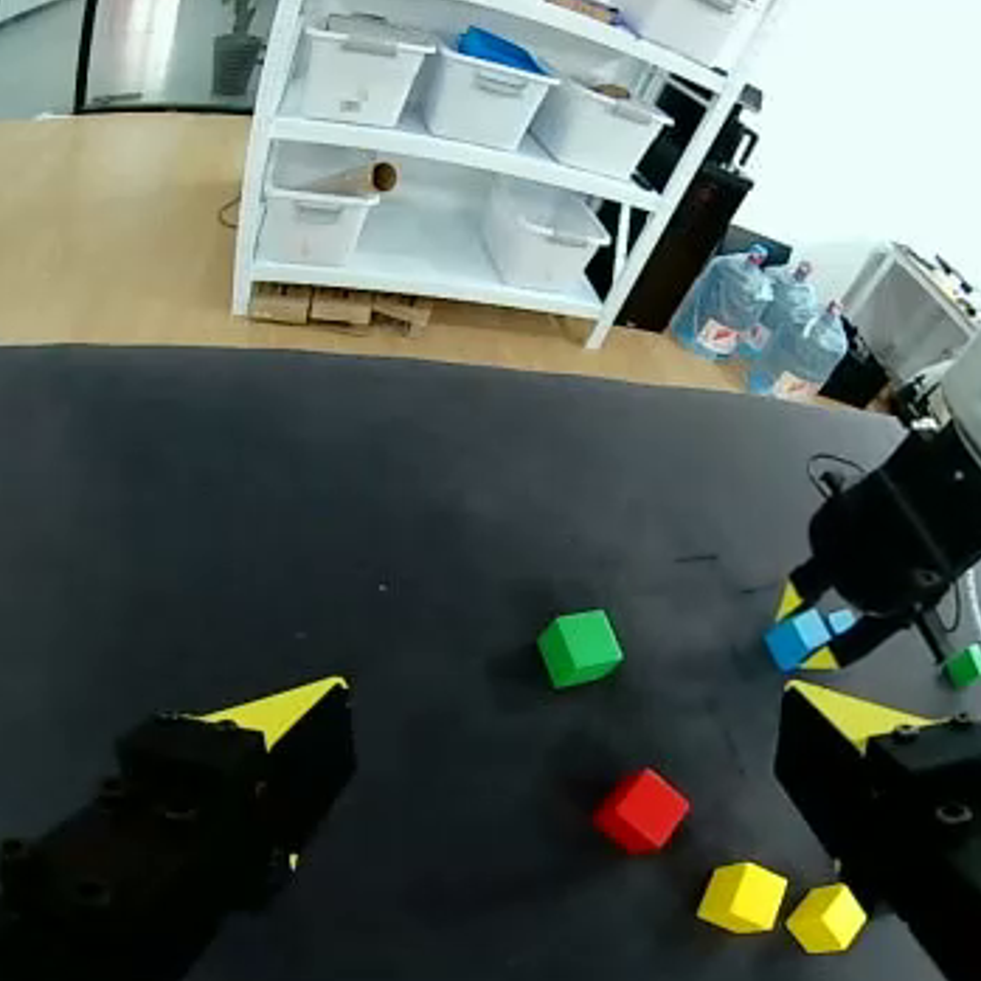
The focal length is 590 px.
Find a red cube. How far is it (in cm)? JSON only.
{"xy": [645, 805], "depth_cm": 24.6}
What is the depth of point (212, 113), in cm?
216.3
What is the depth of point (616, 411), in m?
0.489
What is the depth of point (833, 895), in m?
0.240
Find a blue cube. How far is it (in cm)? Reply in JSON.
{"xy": [802, 631], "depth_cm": 36.3}
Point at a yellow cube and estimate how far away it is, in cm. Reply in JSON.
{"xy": [746, 895], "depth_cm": 22.6}
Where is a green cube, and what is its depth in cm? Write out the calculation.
Pixel: (577, 645)
Edge pixels: (543, 659), (615, 635)
Span in the image = sqrt((615 - 543)**2 + (659 - 635)**2) = 76 px
Actual span ~ 4.0 cm
Distance = focal length * actual span / span in the image = 590 * 4.0 / 76 = 31.1 cm
